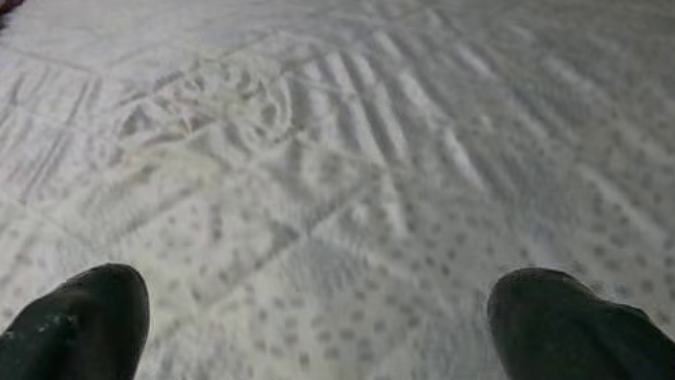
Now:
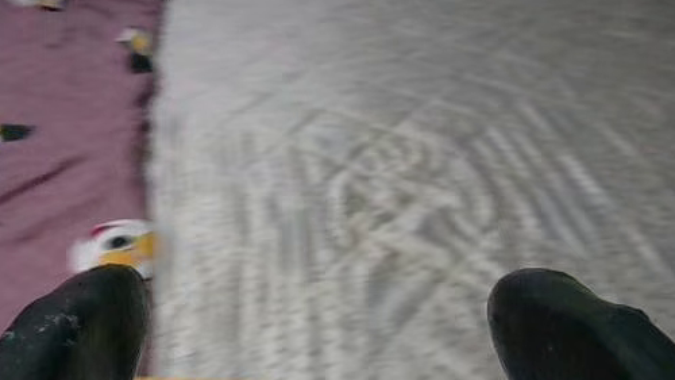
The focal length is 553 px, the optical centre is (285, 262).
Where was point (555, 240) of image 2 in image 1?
[352, 148]
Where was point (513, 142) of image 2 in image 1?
[350, 65]
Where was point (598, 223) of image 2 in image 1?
[413, 133]
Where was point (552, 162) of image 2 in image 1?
[386, 80]
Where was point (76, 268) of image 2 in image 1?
out of view
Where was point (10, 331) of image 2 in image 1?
on the gripper
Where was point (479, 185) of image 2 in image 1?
[289, 103]
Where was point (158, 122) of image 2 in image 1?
out of view
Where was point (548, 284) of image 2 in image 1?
on the gripper
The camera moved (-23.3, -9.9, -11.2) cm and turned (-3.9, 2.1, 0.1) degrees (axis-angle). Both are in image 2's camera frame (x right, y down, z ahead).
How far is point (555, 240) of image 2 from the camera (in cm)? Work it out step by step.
Match in image 1: (352, 148)
Lens distortion: small
With the camera's turn undone = (352, 148) rotated by (3.9, -2.1, -0.1) degrees = (332, 109)
Shift in x = 332 - 555 = -223 px
Pixels from centre = 332 - 285 = 47 px
Depth = (focal length * move right - pixels from centre * move ahead) / shift = (553 * (-23.3) - 47 * (-11.2)) / (-223) = (-12884.9 - (-526.4)) / (-223) = -12358.5 / (-223) = 55.4 cm
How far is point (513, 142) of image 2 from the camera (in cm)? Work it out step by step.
Match in image 1: (350, 65)
Lens distortion: small
With the camera's turn undone = (350, 65) rotated by (3.9, -2.1, -0.1) degrees = (331, 22)
Shift in x = 331 - 513 = -182 px
Pixels from centre = 331 - 285 = 46 px
Depth = (focal length * move right - pixels from centre * move ahead) / shift = (553 * (-23.3) - 46 * (-11.2)) / (-182) = (-12884.9 - (-515.2)) / (-182) = -12369.7 / (-182) = 68.0 cm
